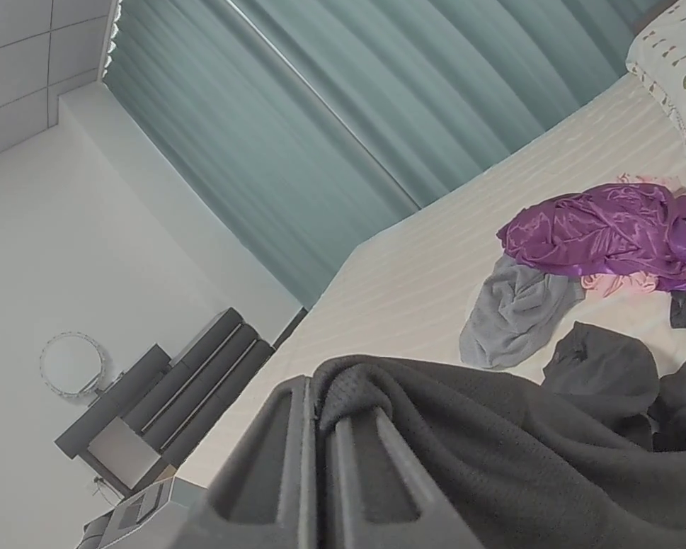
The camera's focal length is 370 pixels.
Between the spot at 345,81 and the spot at 441,227, how far is it in metres? Reply in plain English. Best guess: 0.96 meters.
Between the spot at 37,202 and the spot at 35,380, how far is it in metres? Reply in plain English. Best guess: 1.46 meters.
Between the spot at 247,258 and the spot at 646,178, how far is it in metres? Reply in plain English. Best guess: 2.91 meters.
For this photo, is the spot at 35,380 or the spot at 441,227 closer to the camera? Reply in plain English. I'd say the spot at 441,227.
depth of the spot at 37,202
Report lengths in metres. Reply in plain English. Looks like 2.43 meters.
Range to the spot at 145,375 in metres? Reply in plain English. About 2.41 meters.
What's the distance from my viewpoint to the spot at 646,178 in metres? Reply in plain English. Estimated at 0.59 meters.
